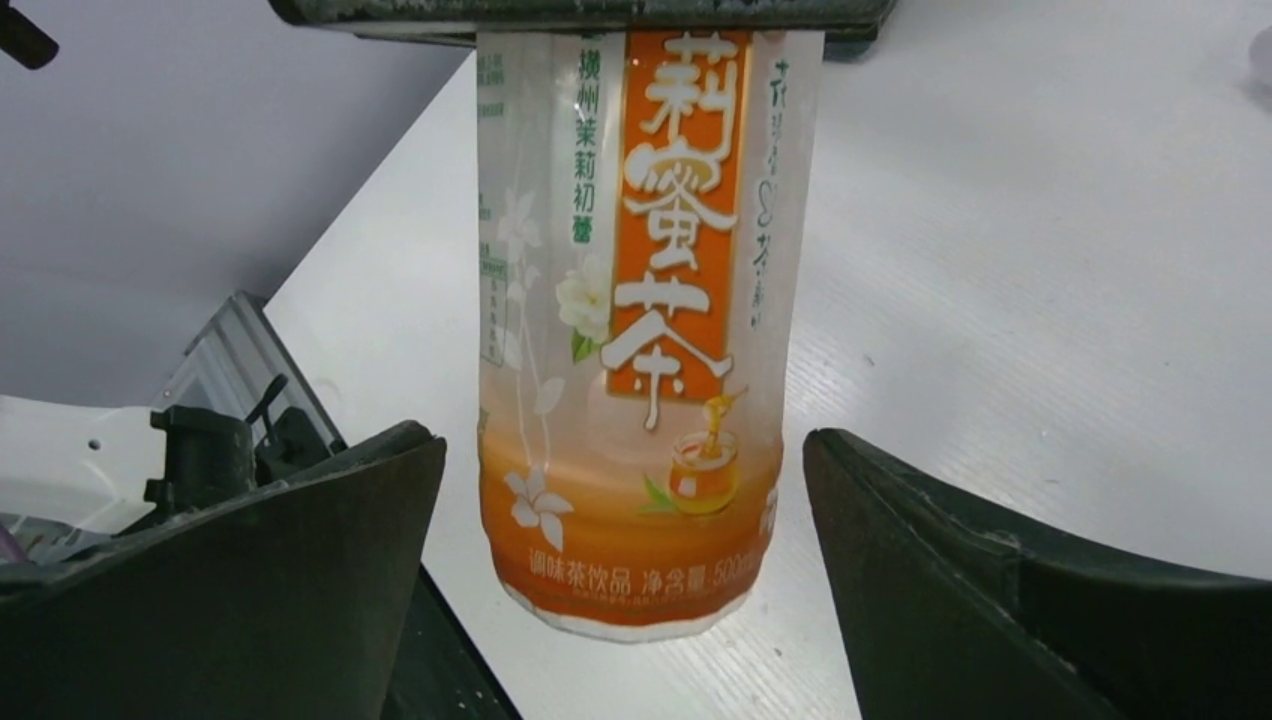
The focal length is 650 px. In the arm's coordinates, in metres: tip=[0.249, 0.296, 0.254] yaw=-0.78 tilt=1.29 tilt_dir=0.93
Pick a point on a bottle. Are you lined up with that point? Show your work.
Bottle: at (647, 126)
Going straight down, the gripper lands at: (620, 436)
Offset right in the image ≈ 0.035 m
Offset up in the image ≈ 0.027 m
Image right, in the arm's axes = (cos(yaw), sin(yaw)) = (cos(-0.78), sin(-0.78)) = (0.711, -0.703)
Image up, in the arm's axes = (-sin(yaw), cos(yaw)) = (0.703, 0.711)
Move = offset right · image right + offset up · image up = 0.035 · (0.711, -0.703) + 0.027 · (0.703, 0.711) = (0.044, -0.005) m
Target = tip + move = (0.249, 0.296) + (0.044, -0.005) = (0.293, 0.291) m
Length of the move = √(0.044² + (-0.005)²) = 0.044 m
Lined up (within 0.02 m)? 0.044 ≥ 0.02, so no
